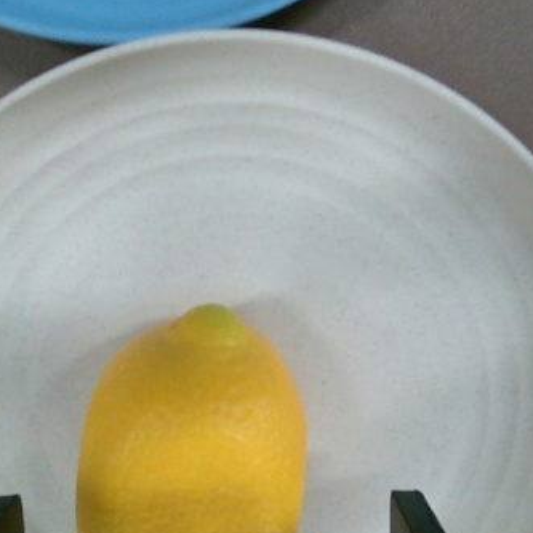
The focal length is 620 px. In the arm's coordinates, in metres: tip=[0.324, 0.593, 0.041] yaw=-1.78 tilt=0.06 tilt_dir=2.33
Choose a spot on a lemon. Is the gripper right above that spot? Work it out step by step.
Lemon: at (192, 476)
Spot straight below the gripper: (208, 503)
Offset right in the image ≈ -0.002 m
Offset up in the image ≈ 0.014 m
Image right, in the arm's axes = (cos(yaw), sin(yaw)) = (cos(-1.78), sin(-1.78)) = (-0.208, -0.978)
Image up, in the arm's axes = (-sin(yaw), cos(yaw)) = (0.978, -0.208)
Move = offset right × image right + offset up × image up = -0.002 × (-0.208, -0.978) + 0.014 × (0.978, -0.208) = (0.014, -0.001) m
Target = tip + move = (0.324, 0.593) + (0.014, -0.001) = (0.338, 0.592) m
Length of the move = √(0.014² + (-0.001)²) = 0.014 m
Lined up (within 0.02 m)? 0.014 < 0.02, so yes
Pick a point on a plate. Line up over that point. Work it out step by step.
Plate: at (423, 277)
Spot straight below the gripper: (208, 503)
Offset right in the image ≈ 0.060 m
Offset up in the image ≈ 0.056 m
Image right, in the arm's axes = (cos(yaw), sin(yaw)) = (cos(-1.78), sin(-1.78)) = (-0.208, -0.978)
Image up, in the arm's axes = (-sin(yaw), cos(yaw)) = (0.978, -0.208)
Move = offset right × image right + offset up × image up = 0.060 × (-0.208, -0.978) + 0.056 × (0.978, -0.208) = (0.042, -0.070) m
Target = tip + move = (0.324, 0.593) + (0.042, -0.070) = (0.366, 0.523) m
Length of the move = √(0.042² + (-0.070)²) = 0.082 m
Lined up to begin with (within 0.02 m)? 0.082 ≥ 0.02, so no
